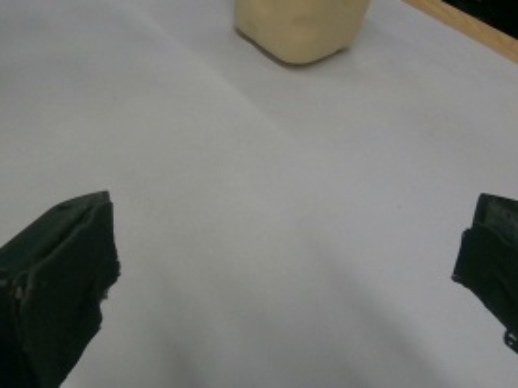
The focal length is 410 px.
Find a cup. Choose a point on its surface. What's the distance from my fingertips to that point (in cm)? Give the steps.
Where the fingertips would meet: pixel (279, 214), depth ≈ 11.2 cm
Cup: pixel (305, 8), depth ≈ 27.1 cm
Forward = object depth - fingertip depth = 27.1 - 11.2 = 15.9 cm
Right of the fingertips ≈ 3.0 cm
Down from the fingertips ≈ -12.7 cm
Total distance = √(forward² + right² + down²) = √(15.9² + 3.0² + (-12.7)²) = 20.6 cm
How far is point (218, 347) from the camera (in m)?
0.172
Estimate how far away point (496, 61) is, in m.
0.362
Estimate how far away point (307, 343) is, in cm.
17.7
